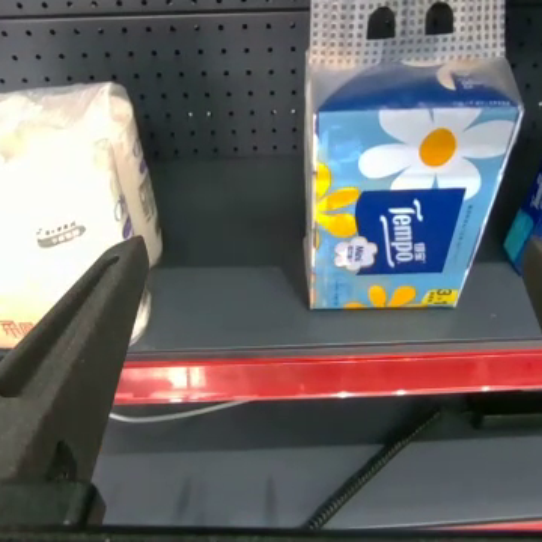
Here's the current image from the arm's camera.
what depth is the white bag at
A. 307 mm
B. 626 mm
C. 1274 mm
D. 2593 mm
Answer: A
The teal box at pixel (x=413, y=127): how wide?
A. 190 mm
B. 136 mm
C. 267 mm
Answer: B
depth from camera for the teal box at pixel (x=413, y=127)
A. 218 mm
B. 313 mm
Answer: B
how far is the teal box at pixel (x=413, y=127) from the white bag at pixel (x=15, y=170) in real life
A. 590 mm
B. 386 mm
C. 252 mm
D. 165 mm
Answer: C
